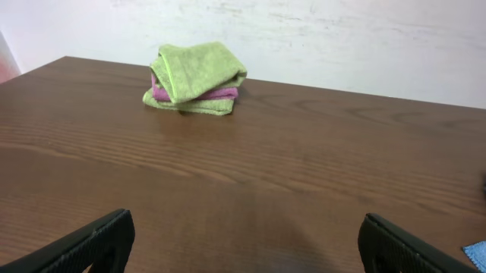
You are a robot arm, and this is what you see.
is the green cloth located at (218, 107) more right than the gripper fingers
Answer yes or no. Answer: no
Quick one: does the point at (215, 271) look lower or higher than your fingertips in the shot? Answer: lower
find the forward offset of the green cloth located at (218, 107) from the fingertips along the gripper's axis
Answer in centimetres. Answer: 36.6
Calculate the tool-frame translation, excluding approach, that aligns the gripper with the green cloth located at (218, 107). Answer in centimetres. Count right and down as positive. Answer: [-5.0, 8.1]
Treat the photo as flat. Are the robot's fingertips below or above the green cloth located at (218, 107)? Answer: below
